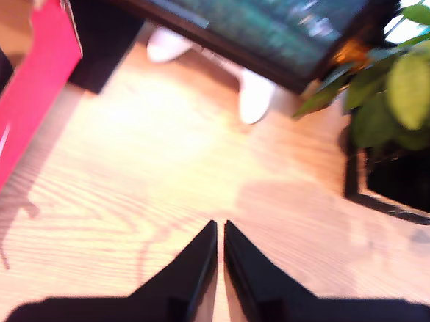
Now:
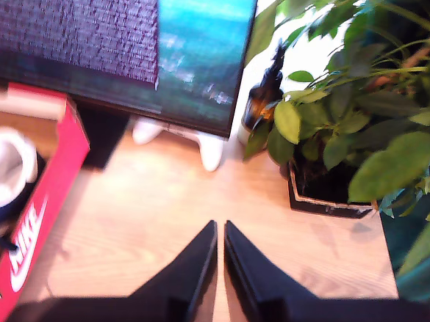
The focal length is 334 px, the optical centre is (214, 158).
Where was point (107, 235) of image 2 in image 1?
[95, 189]
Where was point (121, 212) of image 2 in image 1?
[118, 159]
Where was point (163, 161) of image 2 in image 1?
[185, 94]
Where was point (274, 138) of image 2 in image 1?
[372, 109]
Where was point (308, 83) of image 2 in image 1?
[426, 28]
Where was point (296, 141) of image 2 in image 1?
[414, 127]
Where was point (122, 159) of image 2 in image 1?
[128, 80]
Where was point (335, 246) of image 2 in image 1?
[388, 256]
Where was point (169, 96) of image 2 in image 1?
[230, 3]
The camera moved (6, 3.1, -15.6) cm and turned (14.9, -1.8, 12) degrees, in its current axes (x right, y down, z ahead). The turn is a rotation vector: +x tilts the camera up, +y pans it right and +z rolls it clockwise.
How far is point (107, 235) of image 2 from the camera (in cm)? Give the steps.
Match in image 1: (95, 189)
Lens distortion: small
Corrected for the turn = (95, 189) rotated by (-14.9, 1.8, -12) degrees = (118, 305)
Disparity in y = 305 - 235 = 70 px
Pixels from centre = 305 - 158 = 147 px
Depth = (focal length * move down - pixels from centre * move ahead) / disparity = (334 * 3.1 - 147 * (-15.6)) / 70 = (1035.4 - (-2293.2)) / 70 = 3328.6 / 70 = 47.6 cm
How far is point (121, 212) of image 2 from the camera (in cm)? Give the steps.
Match in image 1: (118, 159)
Lens distortion: small
Corrected for the turn = (118, 159) rotated by (-14.9, 1.8, -12) degrees = (137, 267)
Disparity in y = 267 - 212 = 55 px
Pixels from centre = 267 - 158 = 109 px
Depth = (focal length * move down - pixels from centre * move ahead) / disparity = (334 * 3.1 - 109 * (-15.6)) / 55 = (1035.4 - (-1700.4)) / 55 = 2735.8 / 55 = 49.7 cm
